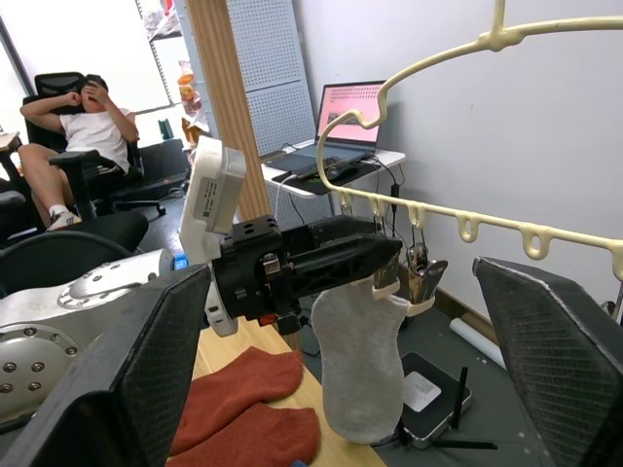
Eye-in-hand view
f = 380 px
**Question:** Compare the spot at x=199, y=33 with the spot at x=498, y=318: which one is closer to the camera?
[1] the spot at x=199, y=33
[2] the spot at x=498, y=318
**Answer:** 2

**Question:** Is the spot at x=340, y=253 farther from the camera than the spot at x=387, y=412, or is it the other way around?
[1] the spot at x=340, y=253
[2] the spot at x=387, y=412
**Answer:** 2

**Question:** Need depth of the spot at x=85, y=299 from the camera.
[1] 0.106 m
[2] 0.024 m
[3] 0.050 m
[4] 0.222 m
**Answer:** 4

